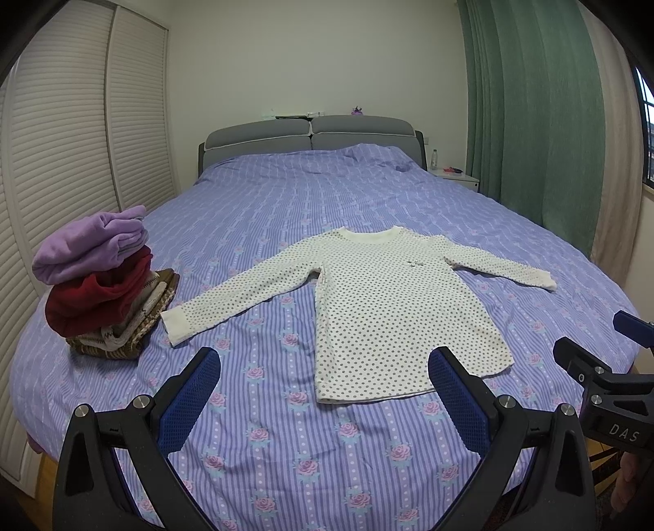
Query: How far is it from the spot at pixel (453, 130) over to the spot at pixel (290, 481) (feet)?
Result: I'd say 9.2 feet.
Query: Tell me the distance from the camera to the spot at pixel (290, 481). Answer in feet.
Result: It's 0.6 feet away.
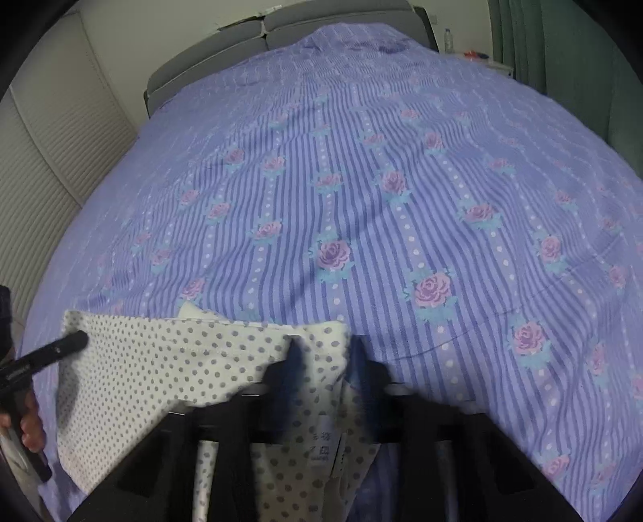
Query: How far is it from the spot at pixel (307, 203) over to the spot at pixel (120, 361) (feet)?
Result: I'd say 0.6 feet.
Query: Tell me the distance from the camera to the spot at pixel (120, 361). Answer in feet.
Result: It's 0.4 feet away.
